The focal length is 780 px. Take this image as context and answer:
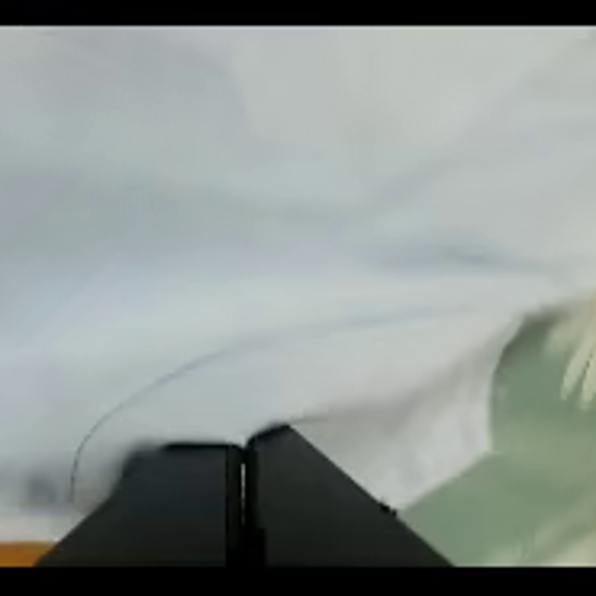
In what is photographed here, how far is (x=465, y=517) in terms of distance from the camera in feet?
1.174

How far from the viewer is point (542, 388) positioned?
0.370m

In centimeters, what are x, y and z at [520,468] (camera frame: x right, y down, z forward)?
(10.6, 8.2, 37.6)

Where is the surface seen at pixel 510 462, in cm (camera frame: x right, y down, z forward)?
(10.0, 7.8, 37.0)

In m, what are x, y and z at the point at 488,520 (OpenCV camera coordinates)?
(0.090, 0.105, 0.371)

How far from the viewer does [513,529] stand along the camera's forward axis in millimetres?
385

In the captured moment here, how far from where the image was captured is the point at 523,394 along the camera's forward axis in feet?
1.187

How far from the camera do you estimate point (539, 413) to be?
0.374 meters

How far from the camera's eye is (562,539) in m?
0.414

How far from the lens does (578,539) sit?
42.4 centimetres

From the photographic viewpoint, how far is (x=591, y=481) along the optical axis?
419 millimetres

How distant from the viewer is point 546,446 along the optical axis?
38.5cm
